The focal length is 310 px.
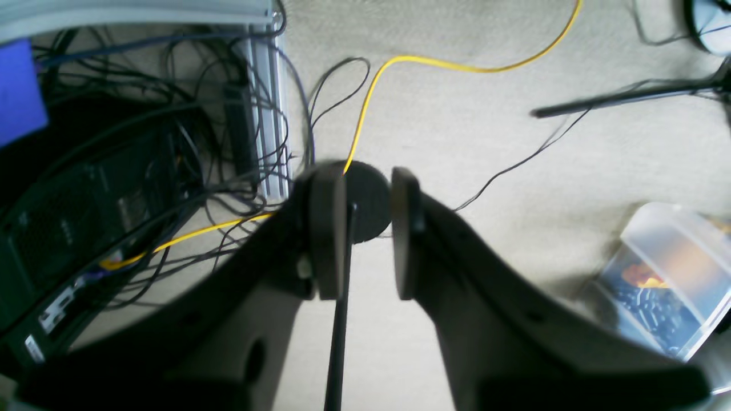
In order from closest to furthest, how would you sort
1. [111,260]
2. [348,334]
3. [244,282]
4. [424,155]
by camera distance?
[244,282] → [111,260] → [424,155] → [348,334]

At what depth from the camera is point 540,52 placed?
2.024 feet

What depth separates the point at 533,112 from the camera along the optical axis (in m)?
0.678

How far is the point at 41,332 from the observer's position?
14.17 inches

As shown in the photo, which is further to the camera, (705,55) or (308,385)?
(308,385)

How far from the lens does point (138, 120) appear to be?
57.2cm

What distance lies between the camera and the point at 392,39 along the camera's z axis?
1.983 feet

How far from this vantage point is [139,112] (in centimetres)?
60.0

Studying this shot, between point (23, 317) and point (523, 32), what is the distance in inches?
33.94

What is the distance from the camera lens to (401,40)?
60.6cm

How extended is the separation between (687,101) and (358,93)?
714 millimetres

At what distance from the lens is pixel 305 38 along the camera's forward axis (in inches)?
23.69

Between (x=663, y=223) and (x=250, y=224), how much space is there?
103.4 cm

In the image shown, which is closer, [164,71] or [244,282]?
[244,282]

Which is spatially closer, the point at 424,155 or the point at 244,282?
the point at 244,282

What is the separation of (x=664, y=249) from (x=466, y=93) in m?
0.642

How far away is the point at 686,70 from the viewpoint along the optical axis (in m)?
0.635

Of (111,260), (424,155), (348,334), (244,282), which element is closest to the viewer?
(244,282)

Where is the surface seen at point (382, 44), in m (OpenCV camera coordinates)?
(0.033, -0.315, 0.609)

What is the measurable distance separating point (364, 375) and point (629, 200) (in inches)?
39.53

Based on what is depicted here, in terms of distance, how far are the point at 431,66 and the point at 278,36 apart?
12.01 inches

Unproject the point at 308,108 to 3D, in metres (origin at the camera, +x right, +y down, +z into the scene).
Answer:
(-0.123, -0.209, 0.669)

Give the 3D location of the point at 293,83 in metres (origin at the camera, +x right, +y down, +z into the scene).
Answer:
(-0.148, -0.252, 0.643)
